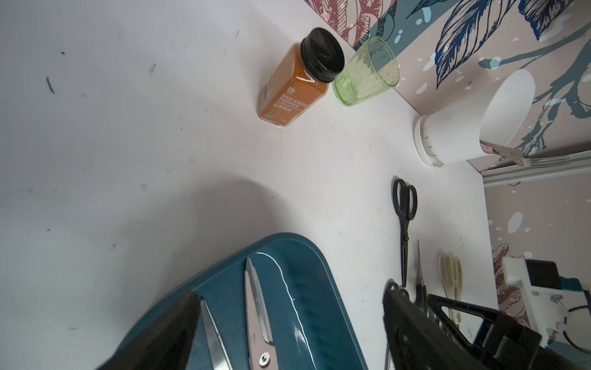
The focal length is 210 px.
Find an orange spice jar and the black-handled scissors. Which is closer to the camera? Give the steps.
Orange spice jar: at (312, 63), depth ≈ 18.4 cm
Black-handled scissors: at (405, 201), depth ≈ 39.0 cm
Comparison: 18.4 < 39.0
Closer: orange spice jar
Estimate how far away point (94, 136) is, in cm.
17.1
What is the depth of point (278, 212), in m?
0.249
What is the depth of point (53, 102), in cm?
16.1
